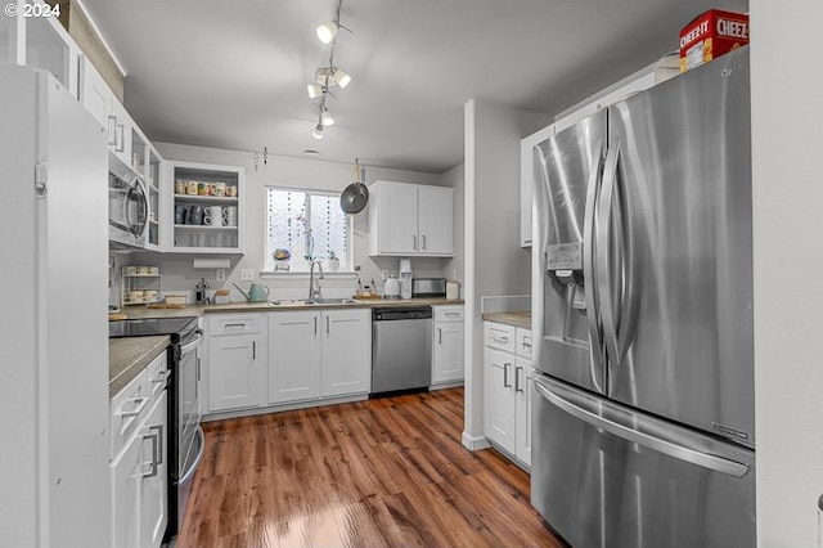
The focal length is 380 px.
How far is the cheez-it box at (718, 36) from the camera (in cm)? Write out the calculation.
Endpoints: (678, 50), (749, 18)
Actual span ≈ 25.1 cm
Span in pixels = √((749 - 678)² + (50 - 18)²) = 78 px
Depth = focal length · actual span / span in pixels = 380 · 25.1 / 78 = 122.3 cm
